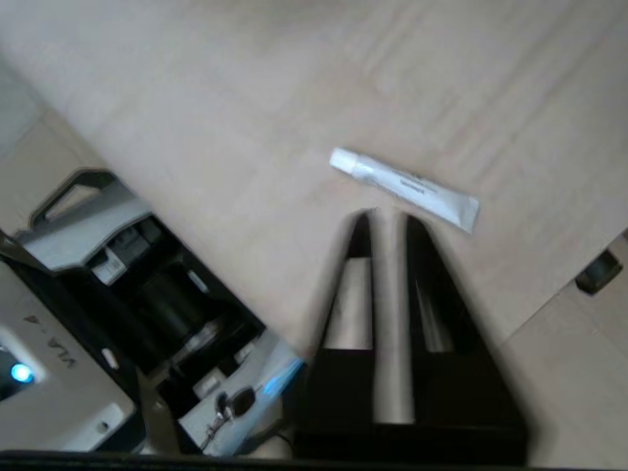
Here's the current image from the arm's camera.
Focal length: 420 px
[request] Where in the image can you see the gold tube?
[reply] I can't tell, because I don't see any gold tube.
[request] Do you see a tube anywhere?
[reply] yep
